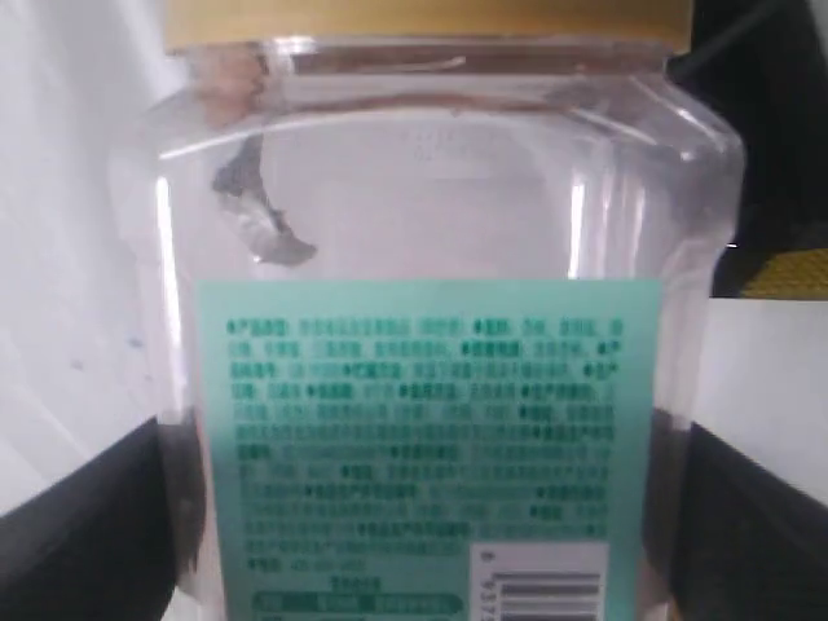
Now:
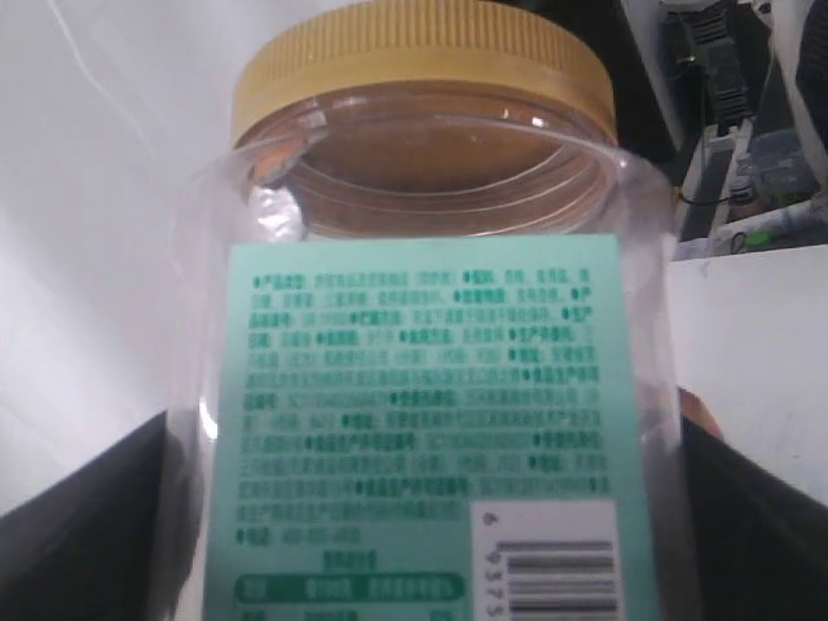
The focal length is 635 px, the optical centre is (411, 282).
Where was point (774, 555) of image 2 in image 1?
on the gripper
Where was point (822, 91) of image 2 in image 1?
out of view
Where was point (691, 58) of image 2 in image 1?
out of view
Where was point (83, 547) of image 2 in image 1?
on the gripper
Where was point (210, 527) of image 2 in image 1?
moved
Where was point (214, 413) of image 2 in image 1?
moved
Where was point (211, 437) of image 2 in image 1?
moved
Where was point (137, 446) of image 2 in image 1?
on the gripper
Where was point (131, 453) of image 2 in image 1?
on the gripper
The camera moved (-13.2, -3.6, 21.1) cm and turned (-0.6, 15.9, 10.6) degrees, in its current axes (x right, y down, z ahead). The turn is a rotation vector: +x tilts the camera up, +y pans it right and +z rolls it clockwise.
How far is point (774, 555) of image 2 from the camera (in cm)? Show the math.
In image 1: it moves with the camera, so can't triangulate
Depth ≈ 7.5 cm
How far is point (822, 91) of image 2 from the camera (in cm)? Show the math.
In image 1: out of view, so can't triangulate
Depth ≈ 82.4 cm
